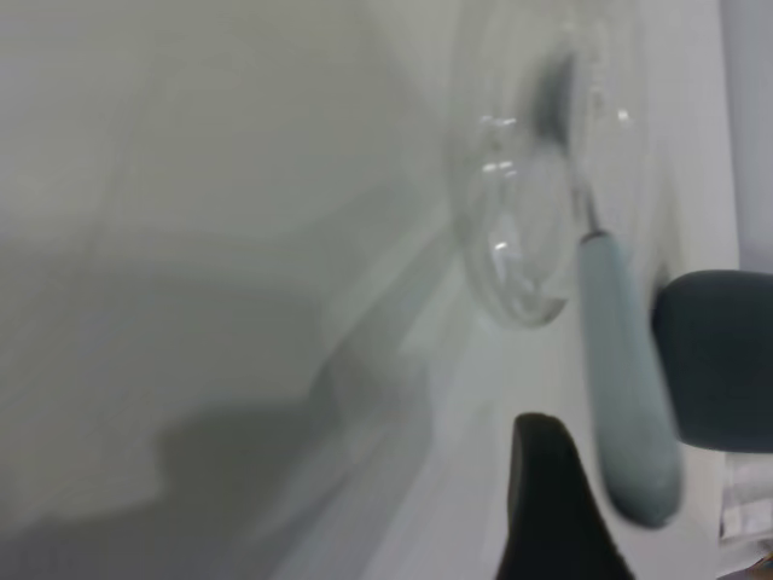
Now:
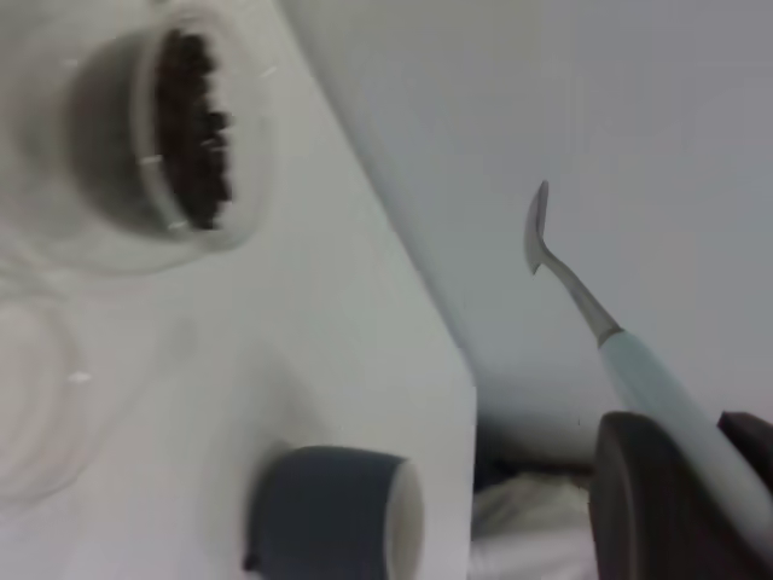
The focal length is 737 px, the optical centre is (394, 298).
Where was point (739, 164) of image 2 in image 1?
out of view
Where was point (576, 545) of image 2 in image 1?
out of view
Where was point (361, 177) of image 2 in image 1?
out of view
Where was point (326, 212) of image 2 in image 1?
out of view
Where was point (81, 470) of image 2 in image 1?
[562, 230]
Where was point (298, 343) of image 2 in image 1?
[678, 140]
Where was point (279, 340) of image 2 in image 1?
[670, 129]
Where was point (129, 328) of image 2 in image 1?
[599, 58]
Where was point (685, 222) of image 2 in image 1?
out of view
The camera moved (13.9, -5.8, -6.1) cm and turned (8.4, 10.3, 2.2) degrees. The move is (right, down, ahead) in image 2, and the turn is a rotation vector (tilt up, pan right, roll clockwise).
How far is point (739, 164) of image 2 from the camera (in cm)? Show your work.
Match in image 1: out of view, so can't triangulate
Depth by eye ≈ 62.6 cm
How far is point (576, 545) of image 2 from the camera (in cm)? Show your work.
Match in image 1: out of view, so can't triangulate
Depth by eye ≈ 123.7 cm
